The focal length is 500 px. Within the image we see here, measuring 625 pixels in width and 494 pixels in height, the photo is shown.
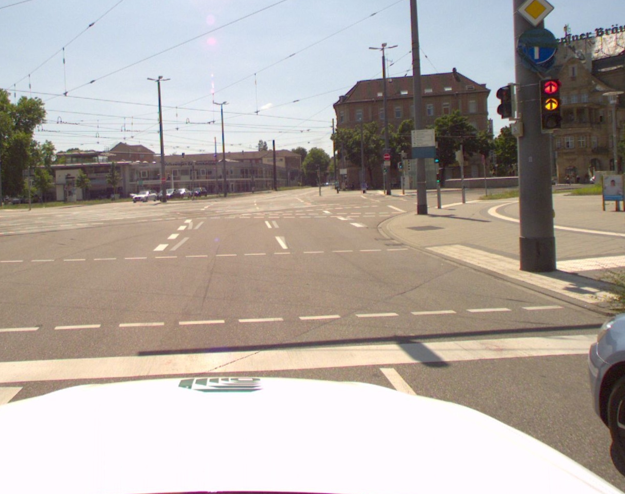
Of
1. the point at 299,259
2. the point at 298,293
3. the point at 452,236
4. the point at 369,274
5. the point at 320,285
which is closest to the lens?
the point at 298,293

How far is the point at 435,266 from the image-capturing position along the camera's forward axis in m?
10.3

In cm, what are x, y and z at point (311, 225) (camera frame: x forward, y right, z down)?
(1937, -17, -81)

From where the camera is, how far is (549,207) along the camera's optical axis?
75.2ft

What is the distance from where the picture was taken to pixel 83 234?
16617mm

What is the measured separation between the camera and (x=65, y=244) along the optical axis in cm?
1382

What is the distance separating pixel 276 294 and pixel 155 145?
1803 inches

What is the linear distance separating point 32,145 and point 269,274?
73344 mm

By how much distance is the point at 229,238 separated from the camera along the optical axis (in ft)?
50.6

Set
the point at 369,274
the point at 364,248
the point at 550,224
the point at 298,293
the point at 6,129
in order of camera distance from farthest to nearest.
1. the point at 6,129
2. the point at 550,224
3. the point at 364,248
4. the point at 369,274
5. the point at 298,293

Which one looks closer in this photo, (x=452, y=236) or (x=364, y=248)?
(x=364, y=248)

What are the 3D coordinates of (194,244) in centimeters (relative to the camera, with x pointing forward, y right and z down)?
(1359, -330, -3)

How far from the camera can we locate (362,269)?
9.77 m

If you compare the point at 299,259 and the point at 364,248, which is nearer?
the point at 299,259

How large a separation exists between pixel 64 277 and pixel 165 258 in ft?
9.25

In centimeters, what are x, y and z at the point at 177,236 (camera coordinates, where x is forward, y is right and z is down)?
(1582, -441, -31)

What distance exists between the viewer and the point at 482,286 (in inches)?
324

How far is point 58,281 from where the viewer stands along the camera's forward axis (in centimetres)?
802

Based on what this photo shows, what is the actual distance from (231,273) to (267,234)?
25.0 ft

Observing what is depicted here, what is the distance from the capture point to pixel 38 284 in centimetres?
775

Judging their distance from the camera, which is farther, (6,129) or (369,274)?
(6,129)

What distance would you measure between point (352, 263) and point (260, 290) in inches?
124

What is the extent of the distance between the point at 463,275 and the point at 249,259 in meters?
4.20
